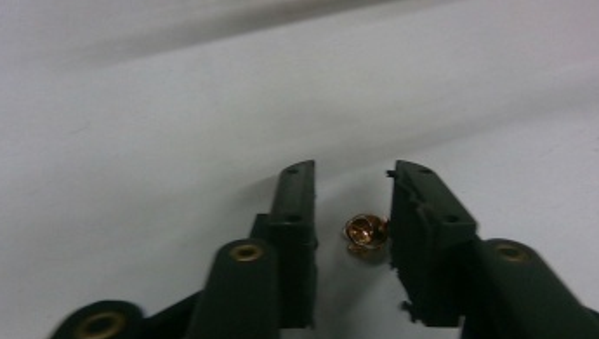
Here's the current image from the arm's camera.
Question: what depth is the surface at (370, 131) at
I need it in cm. Format: JSON
Answer: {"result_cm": 12.5}

Question: Can you measure the surface at (584, 68) to the surface at (296, 56)? I need it in cm. Format: JSON
Answer: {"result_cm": 10.8}

Question: Need depth of the surface at (106, 37) from the camera. I need it in cm. Format: JSON
Answer: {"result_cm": 14.5}

Question: Determine whether the surface at (584, 68) is positioned at a distance of less than 32 cm from the camera. Format: JSON
Answer: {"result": true}

Question: Depth to the surface at (296, 56), please. I need it in cm. Format: JSON
Answer: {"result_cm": 14.0}

